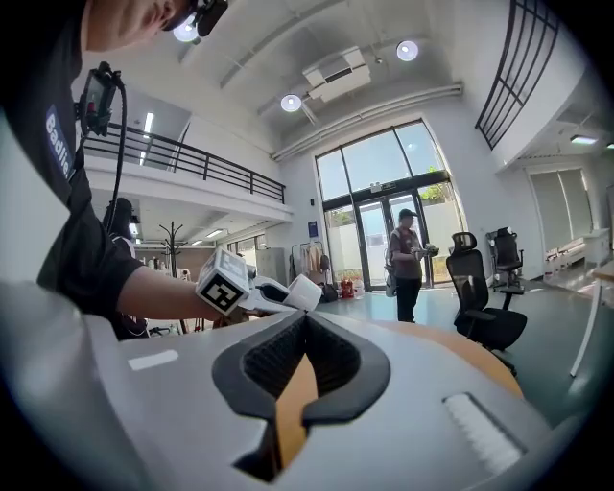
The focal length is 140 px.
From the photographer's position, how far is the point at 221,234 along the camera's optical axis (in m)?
4.379

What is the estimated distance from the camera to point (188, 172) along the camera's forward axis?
2.115 m

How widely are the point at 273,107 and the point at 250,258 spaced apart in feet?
16.231

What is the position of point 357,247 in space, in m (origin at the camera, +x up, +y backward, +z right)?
(-0.200, -3.443, 1.193)

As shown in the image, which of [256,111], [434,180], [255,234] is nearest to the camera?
[434,180]

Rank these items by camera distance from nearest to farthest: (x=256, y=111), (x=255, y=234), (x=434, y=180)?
1. (x=434, y=180)
2. (x=256, y=111)
3. (x=255, y=234)

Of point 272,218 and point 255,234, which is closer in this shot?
point 272,218

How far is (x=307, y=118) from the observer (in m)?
3.632

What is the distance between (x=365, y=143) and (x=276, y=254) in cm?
384.7

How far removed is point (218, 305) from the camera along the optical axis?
0.191m

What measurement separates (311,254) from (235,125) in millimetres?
3886

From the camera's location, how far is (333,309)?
2.572m

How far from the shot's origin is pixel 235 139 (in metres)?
3.040

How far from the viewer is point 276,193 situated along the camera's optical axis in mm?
3979

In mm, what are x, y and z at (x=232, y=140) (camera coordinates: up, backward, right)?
(2491, -2972, -1905)

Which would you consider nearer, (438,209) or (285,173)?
(438,209)

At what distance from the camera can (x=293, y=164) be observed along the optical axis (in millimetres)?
4112

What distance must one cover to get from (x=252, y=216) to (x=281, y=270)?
5.559 feet

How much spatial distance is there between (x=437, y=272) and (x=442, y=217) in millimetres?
1208

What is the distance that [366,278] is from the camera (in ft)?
10.815

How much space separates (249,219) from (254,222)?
1.619ft

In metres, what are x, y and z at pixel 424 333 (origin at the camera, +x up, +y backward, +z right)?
(-0.403, -0.460, 0.498)
